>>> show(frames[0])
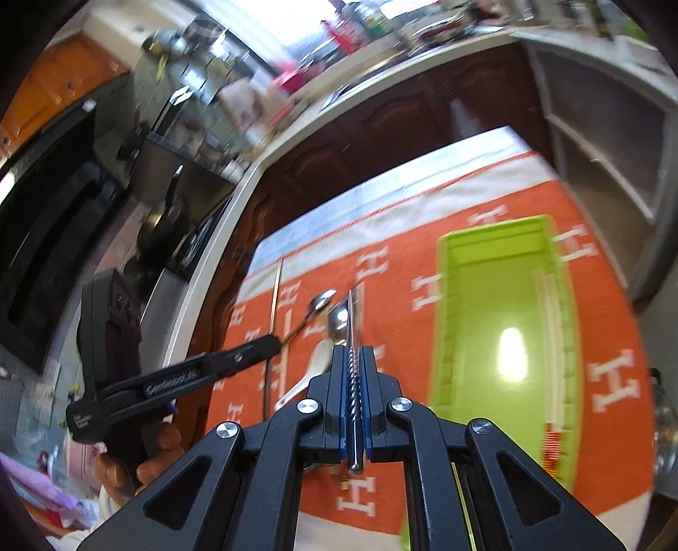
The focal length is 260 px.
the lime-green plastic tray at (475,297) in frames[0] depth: 0.26 meters
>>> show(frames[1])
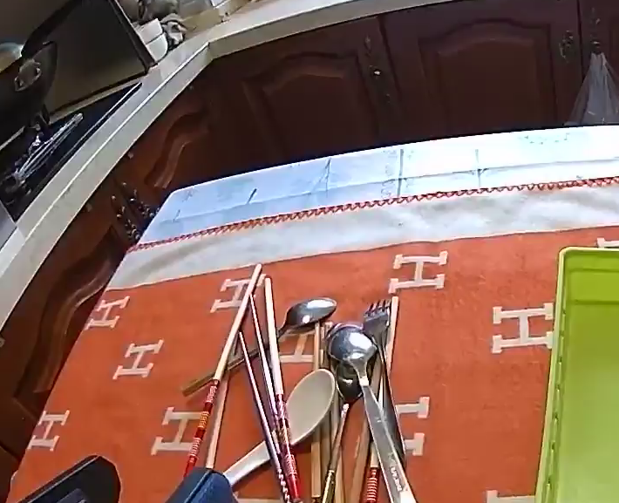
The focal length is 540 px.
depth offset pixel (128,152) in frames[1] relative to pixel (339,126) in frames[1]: -0.29 meters
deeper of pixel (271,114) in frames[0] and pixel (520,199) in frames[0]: Pixel (271,114) in frames[0]
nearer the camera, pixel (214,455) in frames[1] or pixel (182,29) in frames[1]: Pixel (214,455) in frames[1]
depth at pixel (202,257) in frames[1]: 0.58 meters
